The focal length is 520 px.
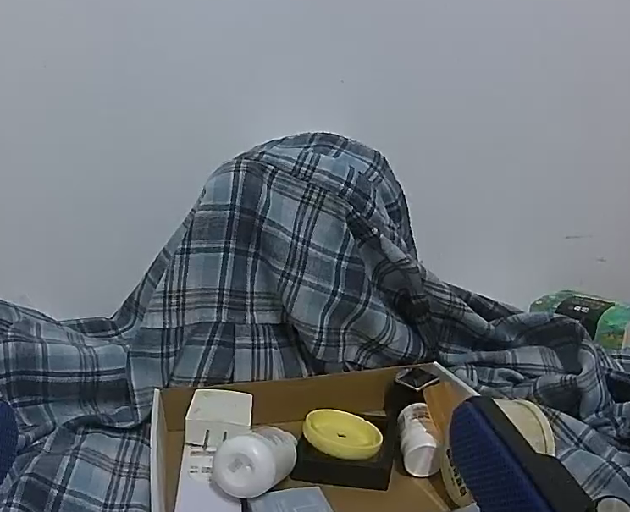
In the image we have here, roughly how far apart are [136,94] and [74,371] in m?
0.28

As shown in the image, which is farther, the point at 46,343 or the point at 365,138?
the point at 365,138

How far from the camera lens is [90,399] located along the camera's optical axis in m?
0.38

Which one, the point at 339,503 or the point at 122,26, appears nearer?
the point at 339,503

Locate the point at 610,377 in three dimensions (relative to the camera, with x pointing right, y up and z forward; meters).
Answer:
(0.272, -0.109, 0.412)

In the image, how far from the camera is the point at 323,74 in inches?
20.88

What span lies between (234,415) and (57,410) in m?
0.15

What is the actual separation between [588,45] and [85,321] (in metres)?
0.72

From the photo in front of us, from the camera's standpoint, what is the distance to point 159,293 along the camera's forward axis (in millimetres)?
366

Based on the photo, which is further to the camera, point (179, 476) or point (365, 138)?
point (365, 138)

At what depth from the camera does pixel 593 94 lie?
637 millimetres

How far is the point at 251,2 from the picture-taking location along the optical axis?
493mm

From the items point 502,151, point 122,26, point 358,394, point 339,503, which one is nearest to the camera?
point 339,503

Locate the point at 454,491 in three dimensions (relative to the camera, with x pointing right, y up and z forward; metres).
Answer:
(0.094, -0.150, 0.305)

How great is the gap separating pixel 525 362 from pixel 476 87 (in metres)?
0.33

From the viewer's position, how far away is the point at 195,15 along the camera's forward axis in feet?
1.57

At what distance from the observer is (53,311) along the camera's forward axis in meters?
0.49

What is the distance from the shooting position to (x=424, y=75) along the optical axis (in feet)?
1.84

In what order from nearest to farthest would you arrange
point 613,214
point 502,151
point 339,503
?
point 339,503
point 502,151
point 613,214

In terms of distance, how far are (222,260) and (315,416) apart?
0.13 meters

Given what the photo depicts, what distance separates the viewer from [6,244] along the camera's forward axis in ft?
1.53

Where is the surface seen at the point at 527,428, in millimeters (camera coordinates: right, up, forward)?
(131, -103, 285)

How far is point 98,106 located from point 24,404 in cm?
29.4
